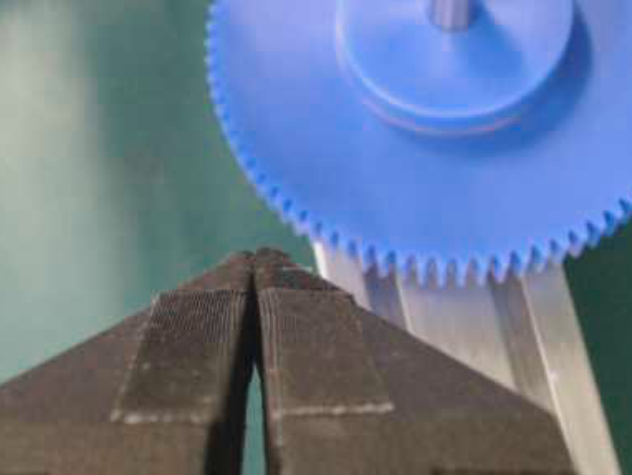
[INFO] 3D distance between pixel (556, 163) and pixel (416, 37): 4.3 centimeters.
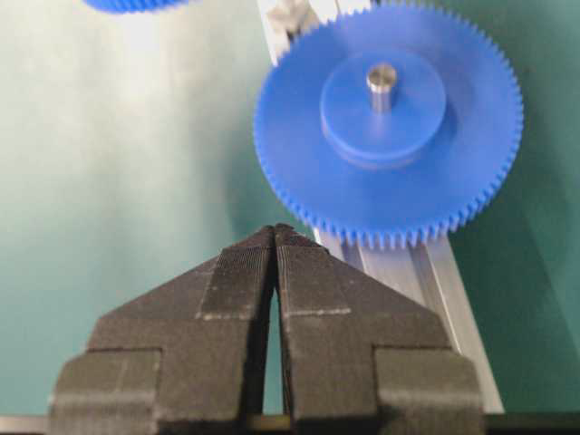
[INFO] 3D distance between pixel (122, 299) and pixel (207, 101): 12.5 centimeters.
